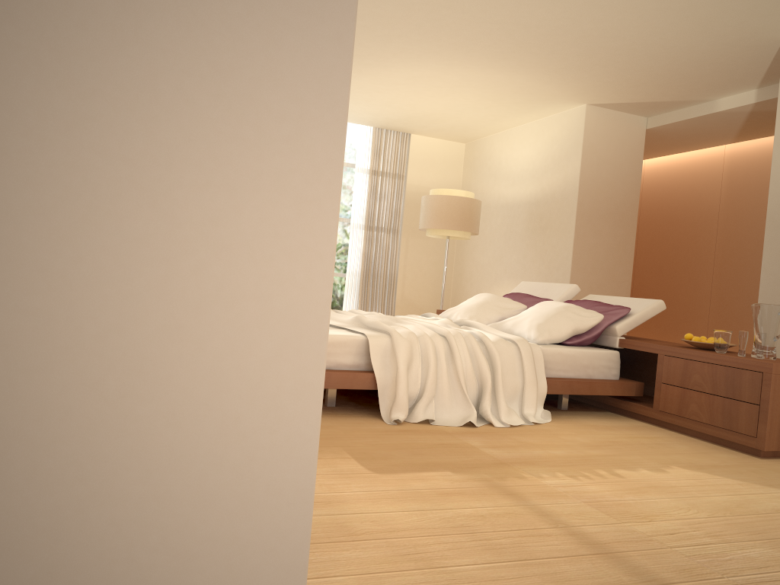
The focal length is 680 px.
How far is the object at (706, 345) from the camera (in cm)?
447.4
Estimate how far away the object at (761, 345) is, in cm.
401.0
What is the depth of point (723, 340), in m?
4.17
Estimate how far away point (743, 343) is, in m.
4.05
